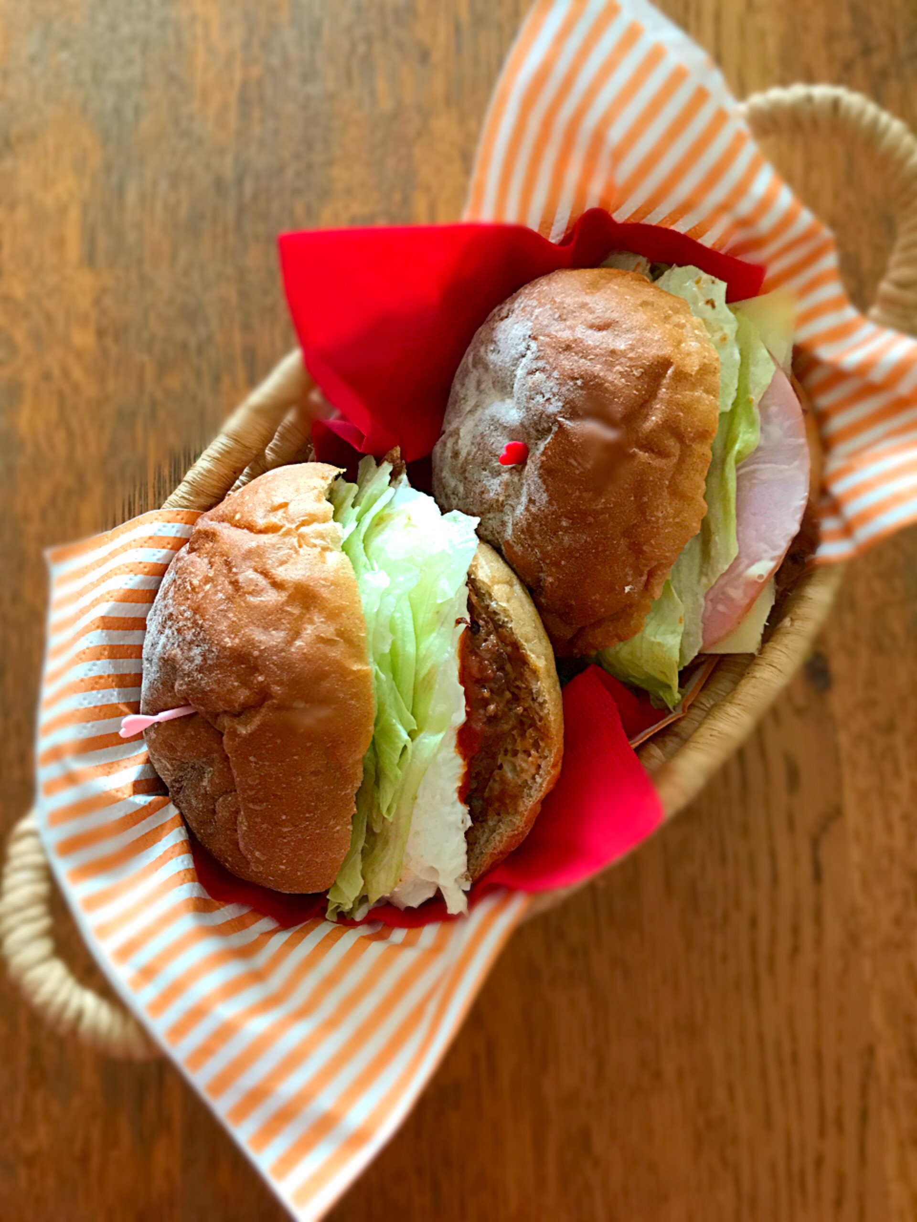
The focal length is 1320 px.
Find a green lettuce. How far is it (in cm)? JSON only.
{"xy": [401, 664], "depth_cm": 32.4}
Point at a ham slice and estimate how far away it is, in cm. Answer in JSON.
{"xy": [763, 507], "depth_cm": 35.1}
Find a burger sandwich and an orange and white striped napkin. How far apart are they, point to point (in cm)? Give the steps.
Burger sandwich: at (350, 690), depth ≈ 30.4 cm
Orange and white striped napkin: at (209, 959), depth ≈ 30.3 cm
Offset across the image ≈ 7.0 cm
Depth offset = 30.4 - 30.3 = 0.1 cm
Straight-line distance = √(offset across the image² + depth offset²) = √(7.0² + 0.1²) = 7.0 cm
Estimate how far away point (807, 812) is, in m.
0.429
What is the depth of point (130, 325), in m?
0.449
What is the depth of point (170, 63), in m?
0.468
